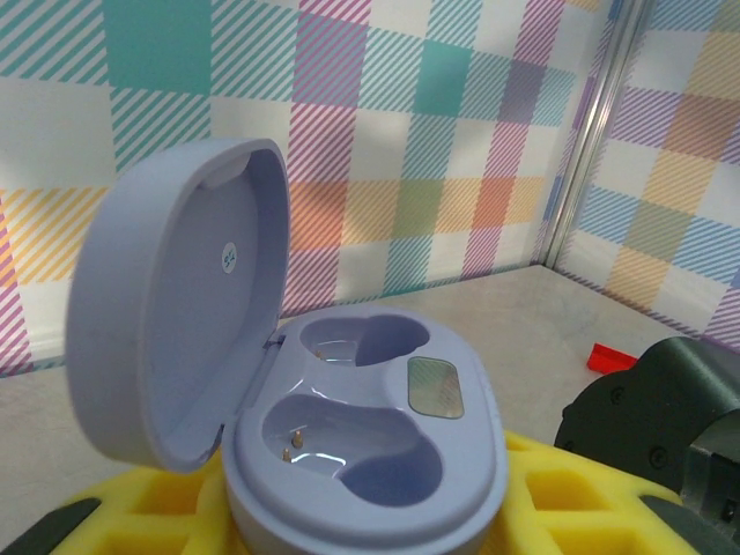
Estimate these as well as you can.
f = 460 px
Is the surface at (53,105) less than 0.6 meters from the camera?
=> Yes.
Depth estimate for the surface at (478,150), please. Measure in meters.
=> 0.70 meters, roughly.
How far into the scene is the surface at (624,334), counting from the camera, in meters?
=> The camera is 0.67 meters from the surface at (624,334).
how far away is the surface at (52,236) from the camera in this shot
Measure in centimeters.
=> About 40 centimeters.
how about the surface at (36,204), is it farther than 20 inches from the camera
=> No.
